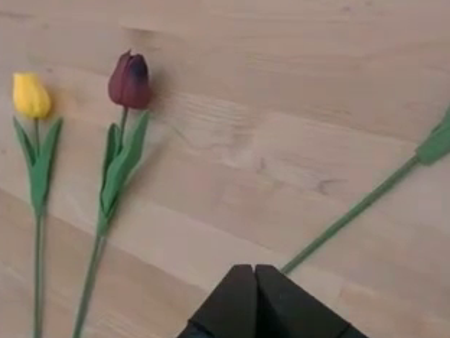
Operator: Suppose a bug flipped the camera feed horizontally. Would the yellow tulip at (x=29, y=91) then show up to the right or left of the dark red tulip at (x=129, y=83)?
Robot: Right
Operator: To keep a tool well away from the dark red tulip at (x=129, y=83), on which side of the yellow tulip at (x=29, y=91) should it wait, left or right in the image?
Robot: Left
